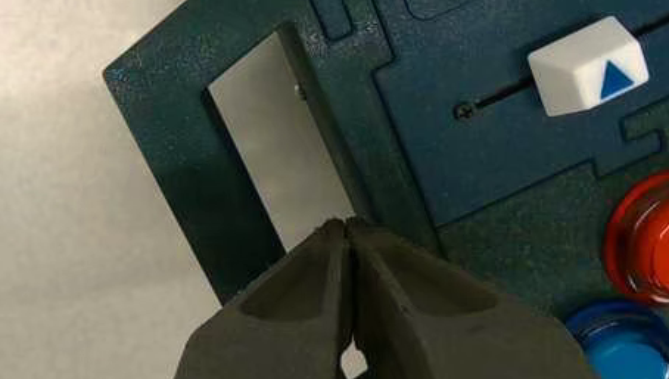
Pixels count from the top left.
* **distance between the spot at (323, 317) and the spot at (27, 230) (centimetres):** 15.8
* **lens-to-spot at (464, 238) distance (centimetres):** 14.2
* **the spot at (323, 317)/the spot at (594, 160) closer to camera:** spot at (323, 317)
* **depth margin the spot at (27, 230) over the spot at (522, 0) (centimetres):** 8.5
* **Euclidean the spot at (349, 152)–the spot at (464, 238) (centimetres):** 3.3
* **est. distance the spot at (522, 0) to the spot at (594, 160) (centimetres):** 3.9
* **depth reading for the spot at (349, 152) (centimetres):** 13.1
